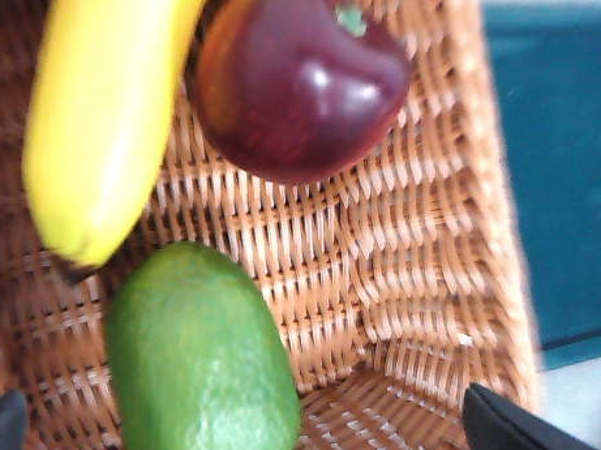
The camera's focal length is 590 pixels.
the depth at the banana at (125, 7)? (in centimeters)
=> 17.1 cm
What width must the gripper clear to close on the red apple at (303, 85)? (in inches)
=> 2.4 in
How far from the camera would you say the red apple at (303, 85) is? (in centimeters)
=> 16.7 cm
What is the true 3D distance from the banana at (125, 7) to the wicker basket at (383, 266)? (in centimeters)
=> 12.8 cm
